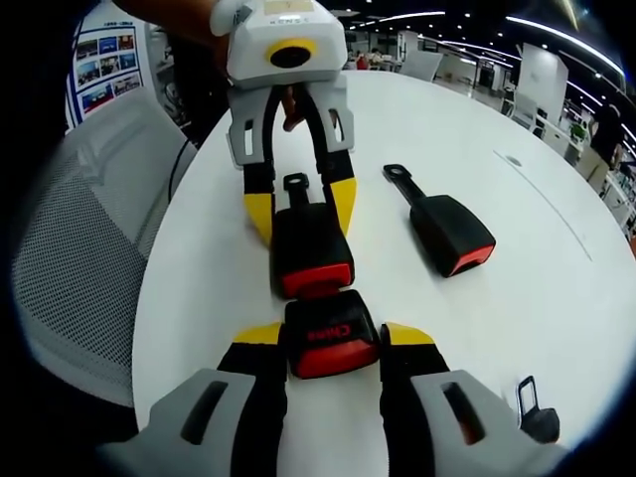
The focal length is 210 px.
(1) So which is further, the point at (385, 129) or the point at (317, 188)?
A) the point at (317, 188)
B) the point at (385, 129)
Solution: B
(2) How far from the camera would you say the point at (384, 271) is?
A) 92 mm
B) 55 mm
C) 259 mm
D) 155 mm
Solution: D
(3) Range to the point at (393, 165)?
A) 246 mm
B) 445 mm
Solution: A
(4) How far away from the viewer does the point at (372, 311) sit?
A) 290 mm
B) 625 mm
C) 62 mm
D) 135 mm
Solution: D
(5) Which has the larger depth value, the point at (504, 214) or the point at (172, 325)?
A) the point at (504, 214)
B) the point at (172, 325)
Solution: A
